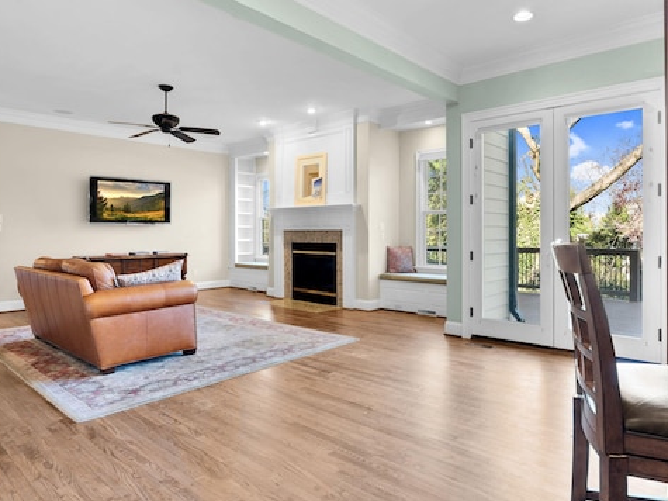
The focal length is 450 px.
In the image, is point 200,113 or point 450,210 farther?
point 200,113

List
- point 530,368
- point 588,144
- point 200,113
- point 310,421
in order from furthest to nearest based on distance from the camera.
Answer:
point 200,113, point 588,144, point 530,368, point 310,421

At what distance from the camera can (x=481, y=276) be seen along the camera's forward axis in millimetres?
4575

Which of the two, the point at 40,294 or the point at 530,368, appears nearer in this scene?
the point at 530,368

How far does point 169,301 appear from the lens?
3.93 metres

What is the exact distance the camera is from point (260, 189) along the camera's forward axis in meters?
9.34

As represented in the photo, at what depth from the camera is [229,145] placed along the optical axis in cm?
900

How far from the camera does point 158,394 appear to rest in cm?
316

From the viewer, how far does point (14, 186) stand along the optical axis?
6647 mm

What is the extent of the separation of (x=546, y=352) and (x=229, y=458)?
3052mm

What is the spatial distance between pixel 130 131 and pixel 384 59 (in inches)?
212

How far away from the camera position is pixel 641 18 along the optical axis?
3.44m

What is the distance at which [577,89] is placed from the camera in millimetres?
3874

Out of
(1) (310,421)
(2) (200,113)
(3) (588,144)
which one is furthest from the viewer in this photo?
(2) (200,113)

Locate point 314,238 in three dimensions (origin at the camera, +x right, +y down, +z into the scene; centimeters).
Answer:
(-30, -19, 714)

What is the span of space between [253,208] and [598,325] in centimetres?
871

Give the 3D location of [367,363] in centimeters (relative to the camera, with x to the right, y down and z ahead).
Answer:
(29, 96, 380)

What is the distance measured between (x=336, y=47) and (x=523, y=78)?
2006mm

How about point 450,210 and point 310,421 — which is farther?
point 450,210

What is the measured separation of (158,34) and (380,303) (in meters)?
4.29

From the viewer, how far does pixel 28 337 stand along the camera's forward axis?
16.4 ft

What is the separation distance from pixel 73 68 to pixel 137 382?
3.46 m

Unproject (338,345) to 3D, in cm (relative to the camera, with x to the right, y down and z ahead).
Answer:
(5, 93, 441)
